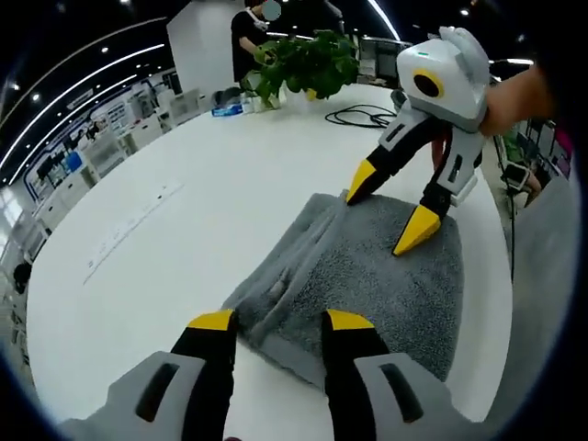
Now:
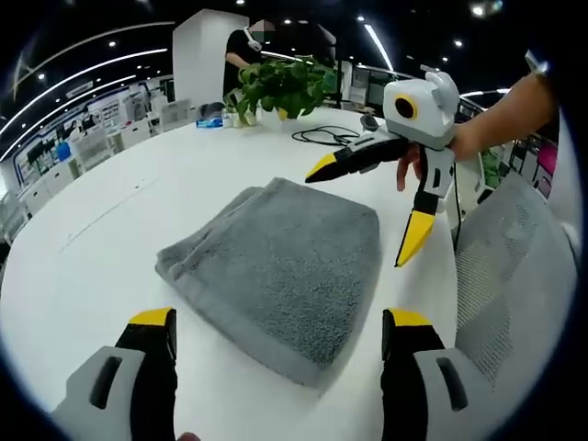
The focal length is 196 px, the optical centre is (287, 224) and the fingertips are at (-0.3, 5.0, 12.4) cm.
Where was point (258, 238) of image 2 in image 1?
[351, 271]
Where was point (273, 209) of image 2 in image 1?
[356, 230]
